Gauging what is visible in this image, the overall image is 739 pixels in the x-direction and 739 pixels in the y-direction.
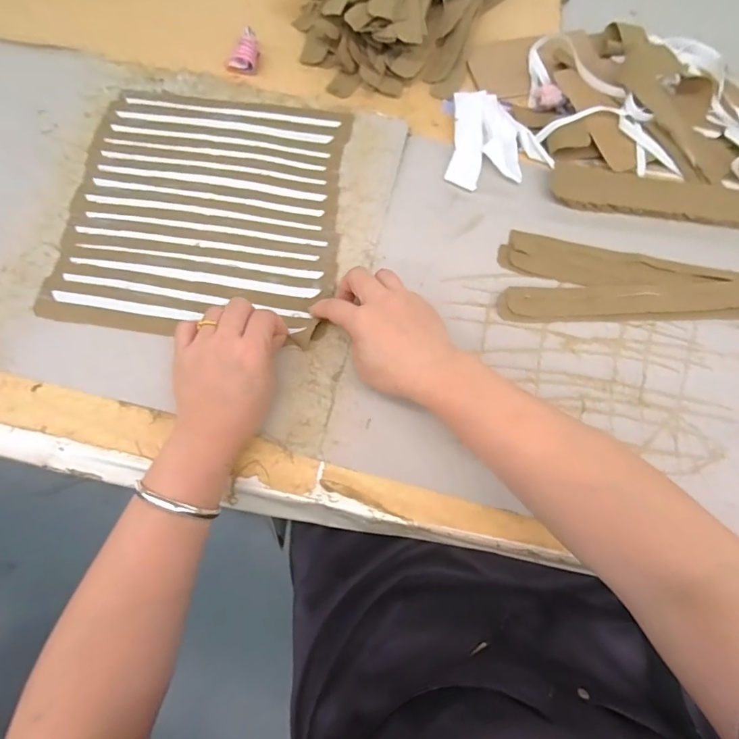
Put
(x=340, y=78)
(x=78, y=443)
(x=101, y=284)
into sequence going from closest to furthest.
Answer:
(x=78, y=443)
(x=101, y=284)
(x=340, y=78)

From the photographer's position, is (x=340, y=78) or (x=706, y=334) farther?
(x=340, y=78)

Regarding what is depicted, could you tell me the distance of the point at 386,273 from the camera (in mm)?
385

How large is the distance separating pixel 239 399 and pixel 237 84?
37.4 centimetres

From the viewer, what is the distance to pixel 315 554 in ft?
1.73

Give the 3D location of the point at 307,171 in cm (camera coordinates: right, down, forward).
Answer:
(-6.4, -20.6, 47.2)

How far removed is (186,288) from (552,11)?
1.844 feet

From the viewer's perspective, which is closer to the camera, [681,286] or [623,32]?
[681,286]

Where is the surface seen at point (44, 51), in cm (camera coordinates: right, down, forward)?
(-37.0, -36.3, 51.8)

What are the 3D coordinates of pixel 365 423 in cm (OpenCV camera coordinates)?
(-0.3, 4.6, 38.8)

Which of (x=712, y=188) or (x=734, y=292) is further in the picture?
(x=712, y=188)

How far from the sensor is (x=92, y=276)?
423 mm

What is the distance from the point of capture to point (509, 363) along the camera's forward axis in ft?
1.35

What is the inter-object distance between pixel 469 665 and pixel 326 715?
5.41 inches

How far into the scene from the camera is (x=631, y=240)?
0.46 meters

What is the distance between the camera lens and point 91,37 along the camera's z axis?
1.735ft

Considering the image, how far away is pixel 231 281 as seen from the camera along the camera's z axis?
0.42m

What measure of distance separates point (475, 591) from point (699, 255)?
0.41 metres

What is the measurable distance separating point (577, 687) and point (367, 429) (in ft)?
0.88

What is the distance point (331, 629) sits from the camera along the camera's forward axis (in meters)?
0.45

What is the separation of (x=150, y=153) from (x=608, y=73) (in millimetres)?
501

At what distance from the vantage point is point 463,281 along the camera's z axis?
438mm

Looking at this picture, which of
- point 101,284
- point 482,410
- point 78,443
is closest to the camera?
point 482,410
